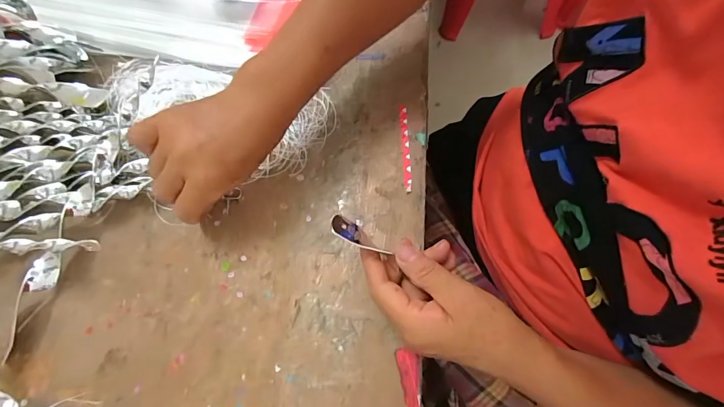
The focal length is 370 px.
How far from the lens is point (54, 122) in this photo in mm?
381

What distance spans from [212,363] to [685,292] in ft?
1.096

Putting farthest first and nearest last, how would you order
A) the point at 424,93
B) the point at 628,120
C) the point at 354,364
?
the point at 424,93, the point at 354,364, the point at 628,120

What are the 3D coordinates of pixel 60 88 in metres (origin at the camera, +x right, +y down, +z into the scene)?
(-0.309, -0.118, 0.384)

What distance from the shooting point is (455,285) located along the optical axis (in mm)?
257

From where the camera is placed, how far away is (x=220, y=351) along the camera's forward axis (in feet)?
1.015

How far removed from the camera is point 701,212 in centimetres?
21.6

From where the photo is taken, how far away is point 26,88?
39.2 cm

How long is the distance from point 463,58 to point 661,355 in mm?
1347

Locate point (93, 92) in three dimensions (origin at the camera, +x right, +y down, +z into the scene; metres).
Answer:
(-0.271, -0.112, 0.378)

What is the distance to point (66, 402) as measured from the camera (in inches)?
11.92

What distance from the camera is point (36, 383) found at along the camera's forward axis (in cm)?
31.1

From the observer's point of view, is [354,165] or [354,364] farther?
[354,165]

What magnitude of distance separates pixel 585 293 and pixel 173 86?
0.436 metres

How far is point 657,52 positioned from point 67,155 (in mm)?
492

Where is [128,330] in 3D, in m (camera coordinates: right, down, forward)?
(-0.199, 0.108, 0.320)

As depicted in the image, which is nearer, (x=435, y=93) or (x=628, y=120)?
(x=628, y=120)

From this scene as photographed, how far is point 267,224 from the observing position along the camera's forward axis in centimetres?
34.2

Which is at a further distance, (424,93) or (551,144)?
(424,93)

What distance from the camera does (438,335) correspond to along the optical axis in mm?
249

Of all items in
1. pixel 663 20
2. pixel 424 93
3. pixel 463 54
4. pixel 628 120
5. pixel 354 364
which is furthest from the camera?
pixel 463 54

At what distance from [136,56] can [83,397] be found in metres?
0.336

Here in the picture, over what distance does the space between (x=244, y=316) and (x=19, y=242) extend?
7.28 inches
